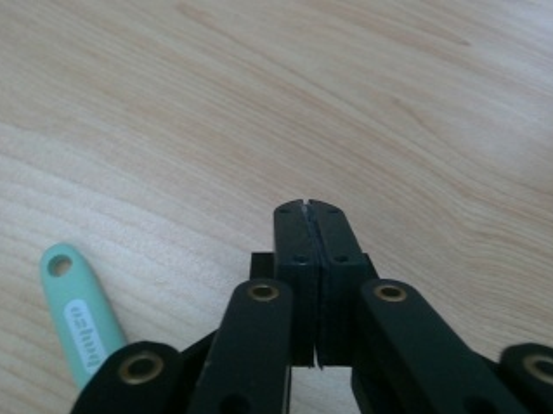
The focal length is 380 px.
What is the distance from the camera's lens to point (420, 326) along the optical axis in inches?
2.44

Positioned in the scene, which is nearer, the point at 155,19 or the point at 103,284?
the point at 103,284

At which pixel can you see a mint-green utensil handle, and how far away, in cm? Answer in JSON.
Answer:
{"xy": [82, 323], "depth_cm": 12.1}

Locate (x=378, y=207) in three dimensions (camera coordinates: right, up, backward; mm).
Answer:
(43, 0, -158)

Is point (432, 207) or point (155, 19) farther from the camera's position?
point (155, 19)

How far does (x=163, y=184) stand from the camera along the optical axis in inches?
5.90

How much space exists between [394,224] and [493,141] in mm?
70

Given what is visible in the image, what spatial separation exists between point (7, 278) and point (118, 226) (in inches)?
1.58

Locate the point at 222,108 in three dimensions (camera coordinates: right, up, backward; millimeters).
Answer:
(-24, 44, -167)

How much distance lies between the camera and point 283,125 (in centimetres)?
16.7

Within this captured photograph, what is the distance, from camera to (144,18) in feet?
0.597

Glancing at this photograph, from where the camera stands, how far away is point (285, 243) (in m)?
0.084

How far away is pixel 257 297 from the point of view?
0.071 m

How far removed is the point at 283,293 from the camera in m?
0.070

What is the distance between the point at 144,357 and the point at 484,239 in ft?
0.483

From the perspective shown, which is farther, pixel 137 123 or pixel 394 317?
pixel 137 123

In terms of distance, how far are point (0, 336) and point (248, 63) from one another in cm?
14.7

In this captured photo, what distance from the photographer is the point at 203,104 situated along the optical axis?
16.6cm
